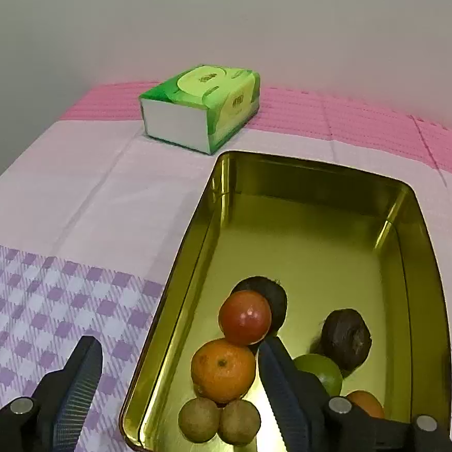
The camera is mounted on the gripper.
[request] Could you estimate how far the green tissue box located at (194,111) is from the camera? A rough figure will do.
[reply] ~0.31 m
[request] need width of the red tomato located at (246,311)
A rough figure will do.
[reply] ~0.03 m
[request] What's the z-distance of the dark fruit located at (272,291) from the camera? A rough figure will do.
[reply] ~0.19 m
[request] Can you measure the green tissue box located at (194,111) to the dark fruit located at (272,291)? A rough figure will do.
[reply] ~0.22 m
